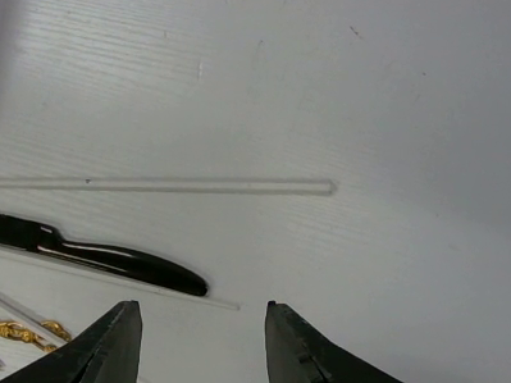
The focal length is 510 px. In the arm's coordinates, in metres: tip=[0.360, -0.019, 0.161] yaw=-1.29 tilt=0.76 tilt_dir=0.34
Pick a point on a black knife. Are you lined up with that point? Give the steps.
Black knife: at (40, 245)
Where the gripper would land if lowered straight down: (220, 252)
Offset right in the image ≈ -0.112 m
Offset up in the image ≈ 0.005 m
Image right, in the arm's axes = (cos(yaw), sin(yaw)) = (cos(-1.29), sin(-1.29)) = (0.277, -0.961)
Image up, in the arm's axes = (-sin(yaw), cos(yaw)) = (0.961, 0.277)
Move = offset right × image right + offset up × image up = -0.112 × (0.277, -0.961) + 0.005 × (0.961, 0.277) = (-0.026, 0.109) m
Target = tip + move = (0.360, -0.019) + (-0.026, 0.109) = (0.334, 0.090) m
Length of the move = √((-0.026)² + 0.109²) = 0.112 m
Lined up (within 0.02 m)? 0.112 ≥ 0.02, so no
